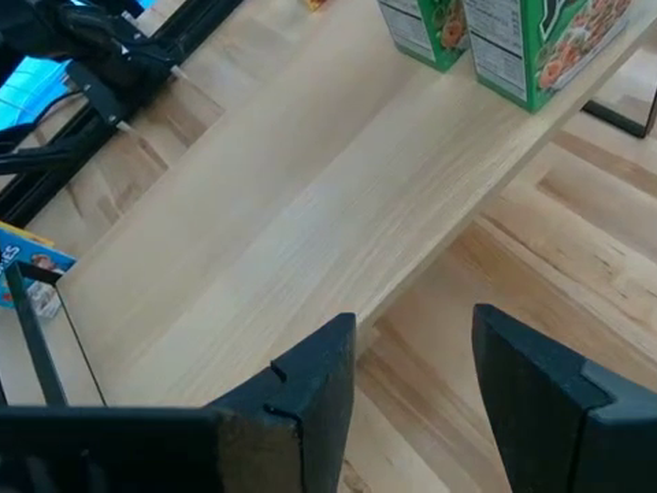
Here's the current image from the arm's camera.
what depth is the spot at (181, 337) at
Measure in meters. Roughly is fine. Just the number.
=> 0.27
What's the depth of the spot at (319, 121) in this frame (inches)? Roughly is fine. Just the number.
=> 11
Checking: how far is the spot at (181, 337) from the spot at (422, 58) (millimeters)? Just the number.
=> 223
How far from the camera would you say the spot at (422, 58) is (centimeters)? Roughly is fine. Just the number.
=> 27
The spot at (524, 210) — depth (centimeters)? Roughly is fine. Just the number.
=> 36
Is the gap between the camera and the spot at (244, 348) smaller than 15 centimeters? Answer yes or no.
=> no
